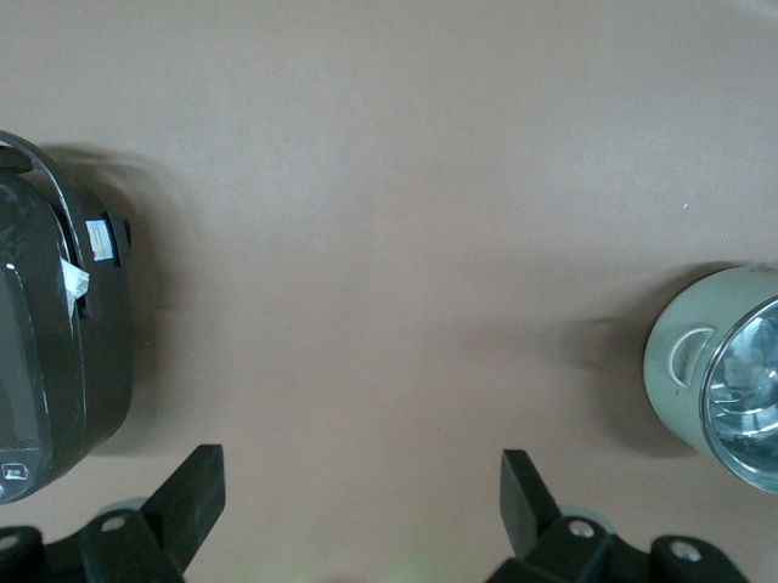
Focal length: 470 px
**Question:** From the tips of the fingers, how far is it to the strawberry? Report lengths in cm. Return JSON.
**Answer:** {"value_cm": null}

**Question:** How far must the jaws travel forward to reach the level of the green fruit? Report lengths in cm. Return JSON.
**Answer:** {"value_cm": null}

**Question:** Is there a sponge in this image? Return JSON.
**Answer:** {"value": false}

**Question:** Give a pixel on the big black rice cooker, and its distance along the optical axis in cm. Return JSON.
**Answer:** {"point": [55, 352], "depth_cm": 46.1}

